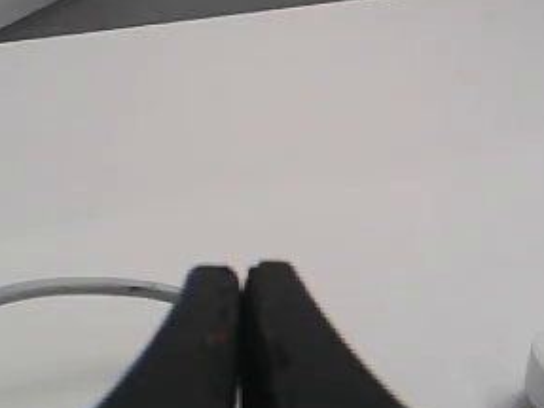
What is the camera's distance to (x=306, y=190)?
490 millimetres

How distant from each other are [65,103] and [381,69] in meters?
0.205

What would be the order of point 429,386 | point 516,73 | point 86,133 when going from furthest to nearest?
point 516,73 > point 86,133 > point 429,386

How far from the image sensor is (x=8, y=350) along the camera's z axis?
1.299 feet

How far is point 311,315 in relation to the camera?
103 mm

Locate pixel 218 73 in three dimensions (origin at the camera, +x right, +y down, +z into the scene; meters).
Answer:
(-0.035, -0.086, 0.606)

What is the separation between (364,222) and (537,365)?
134 millimetres

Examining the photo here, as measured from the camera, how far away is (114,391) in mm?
86

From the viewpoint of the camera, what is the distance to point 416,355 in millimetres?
392

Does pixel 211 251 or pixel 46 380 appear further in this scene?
pixel 211 251

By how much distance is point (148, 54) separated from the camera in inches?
24.91

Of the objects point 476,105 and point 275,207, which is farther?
point 476,105

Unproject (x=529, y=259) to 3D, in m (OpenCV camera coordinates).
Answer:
(0.119, 0.025, 0.441)

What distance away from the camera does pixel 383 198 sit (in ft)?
1.588

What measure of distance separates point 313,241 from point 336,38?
0.775ft

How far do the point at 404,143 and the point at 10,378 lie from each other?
25.4cm

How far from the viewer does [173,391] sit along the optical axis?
0.281ft
